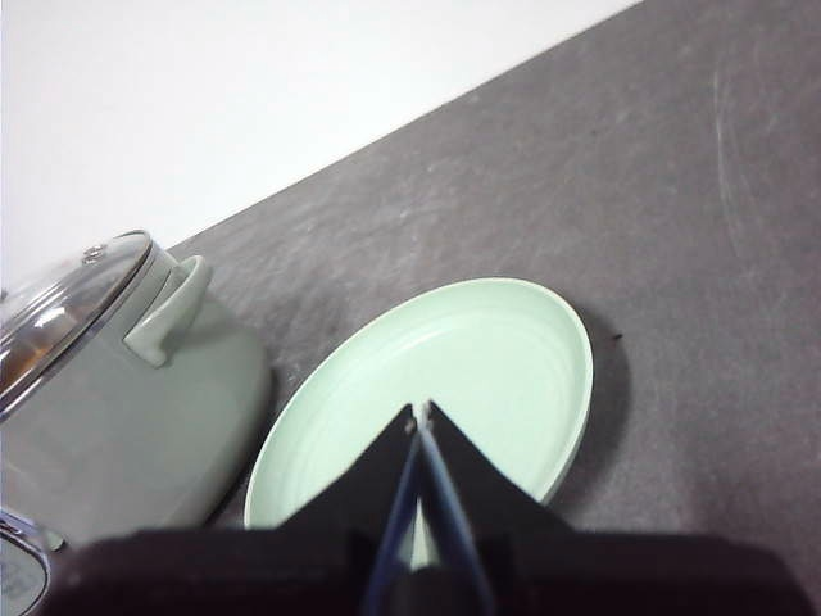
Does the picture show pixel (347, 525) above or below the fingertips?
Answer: below
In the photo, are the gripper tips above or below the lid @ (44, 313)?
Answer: below
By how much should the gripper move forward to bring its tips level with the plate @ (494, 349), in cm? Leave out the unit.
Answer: 18.1
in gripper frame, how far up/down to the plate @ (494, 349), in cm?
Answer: down by 6.9
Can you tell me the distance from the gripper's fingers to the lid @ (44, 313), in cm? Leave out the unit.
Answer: 41.1
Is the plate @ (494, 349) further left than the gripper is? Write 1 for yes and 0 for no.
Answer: 0
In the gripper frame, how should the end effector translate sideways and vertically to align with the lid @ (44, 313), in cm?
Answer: left by 28.0 / down by 9.0
